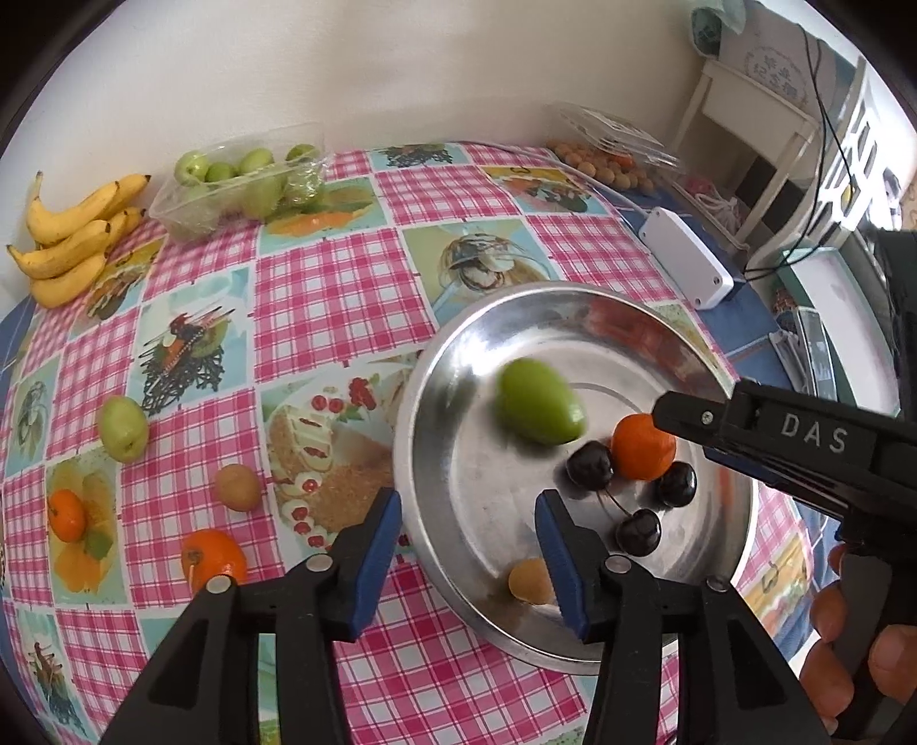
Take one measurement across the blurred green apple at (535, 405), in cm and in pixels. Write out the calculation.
Actual span ≈ 5.4 cm
Edge pixels: (503, 365), (566, 443)
Span in the image = sqrt((566 - 503)^2 + (443 - 365)^2) = 100 px
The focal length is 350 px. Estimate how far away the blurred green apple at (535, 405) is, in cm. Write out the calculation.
Distance from the camera = focal length * actual span / span in the image = 350 * 5.4 / 100 = 18.9 cm
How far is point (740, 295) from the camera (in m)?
0.326
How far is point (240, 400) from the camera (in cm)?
18.7
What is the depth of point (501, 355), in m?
0.218
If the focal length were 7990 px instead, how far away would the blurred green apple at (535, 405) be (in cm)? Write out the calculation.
Distance from the camera = focal length * actual span / span in the image = 7990 * 5.4 / 100 = 431.5 cm
